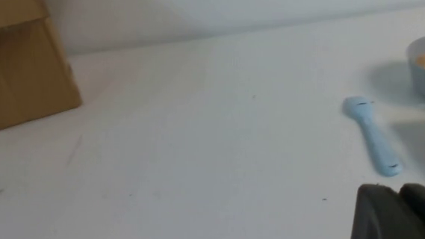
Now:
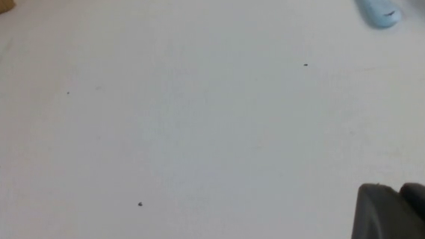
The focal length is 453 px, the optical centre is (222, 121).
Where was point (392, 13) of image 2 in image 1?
[395, 165]
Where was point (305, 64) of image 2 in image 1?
[323, 199]
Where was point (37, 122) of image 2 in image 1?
[103, 222]
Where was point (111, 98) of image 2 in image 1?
[164, 209]
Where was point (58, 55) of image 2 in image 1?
[120, 160]
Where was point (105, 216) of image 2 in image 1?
out of view
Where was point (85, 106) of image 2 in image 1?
[142, 213]
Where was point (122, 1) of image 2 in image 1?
[173, 114]
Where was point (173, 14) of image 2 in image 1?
[216, 134]
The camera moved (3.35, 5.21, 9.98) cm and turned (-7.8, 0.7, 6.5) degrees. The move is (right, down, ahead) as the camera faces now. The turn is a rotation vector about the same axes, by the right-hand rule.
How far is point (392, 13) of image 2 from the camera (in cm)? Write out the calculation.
In image 1: (395, 165)
Lens distortion: small
With the camera's turn undone = (395, 165) rotated by (7.8, -0.7, -6.5) degrees = (389, 84)
Parallax in y = 84 - 13 = 71 px
Pixels from centre = 84 - 121 = -37 px
Depth = (focal length * move down - pixels from centre * move ahead) / parallax = (453 * 5.21 - (-37) * 9.98) / 71 = (2360.13 - (-369.26)) / 71 = 2729.39 / 71 = 38.4 cm
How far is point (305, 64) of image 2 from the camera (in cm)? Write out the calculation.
In image 1: (323, 199)
Lens distortion: small
With the camera's turn undone = (323, 199) rotated by (7.8, -0.7, -6.5) degrees = (321, 125)
Parallax in y = 125 - 64 = 61 px
Pixels from centre = 125 - 121 = 4 px
Depth = (focal length * move down - pixels from centre * move ahead) / parallax = (453 * 5.21 - 4 * 9.98) / 61 = (2360.13 - 39.92) / 61 = 2320.21 / 61 = 38.0 cm
